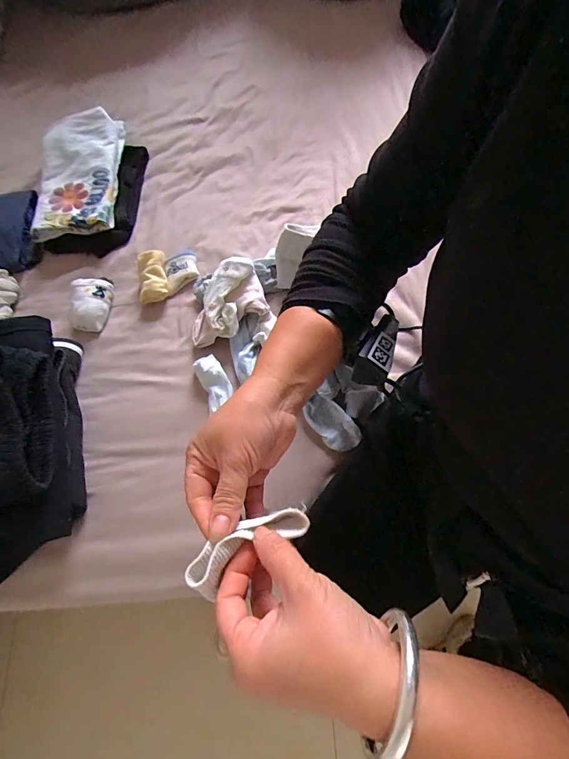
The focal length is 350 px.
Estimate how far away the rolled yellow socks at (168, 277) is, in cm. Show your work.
Endpoints: (137, 274), (199, 274)
Actual span ≈ 9.9 cm
Span in the image = 199 − 137 = 62 px
Distance from the camera = focal length × actual span / span in the image = 350 × 9.9 / 62 = 55.9 cm
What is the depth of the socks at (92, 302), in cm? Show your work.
Endpoints: (92, 278), (92, 333)
Actual span ≈ 8.8 cm
Span in the image = 333 − 278 = 55 px
Distance from the camera = focal length × actual span / span in the image = 350 × 8.8 / 55 = 56.0 cm
